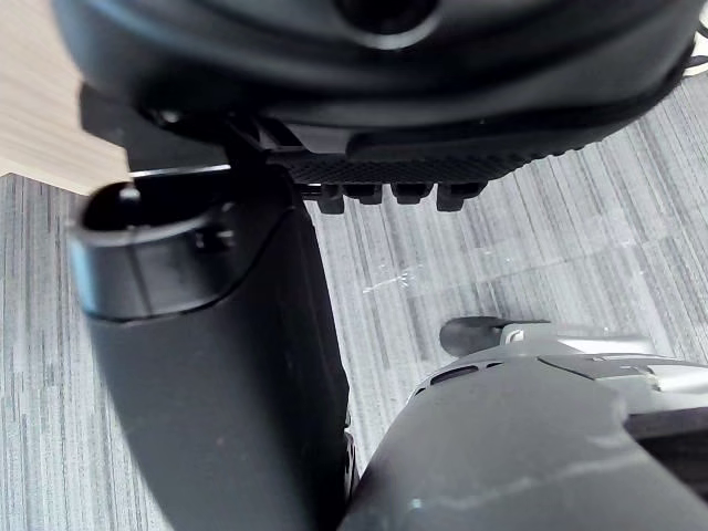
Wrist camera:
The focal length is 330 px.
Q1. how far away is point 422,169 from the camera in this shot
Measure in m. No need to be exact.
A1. About 0.07 metres.

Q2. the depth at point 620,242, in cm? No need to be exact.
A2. About 54 centimetres.

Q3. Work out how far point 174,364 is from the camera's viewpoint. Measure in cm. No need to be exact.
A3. About 5 centimetres.

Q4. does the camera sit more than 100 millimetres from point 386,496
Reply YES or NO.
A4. NO.

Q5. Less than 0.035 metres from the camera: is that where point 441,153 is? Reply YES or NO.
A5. NO.

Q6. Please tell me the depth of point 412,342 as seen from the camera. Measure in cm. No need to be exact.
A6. About 60 centimetres.

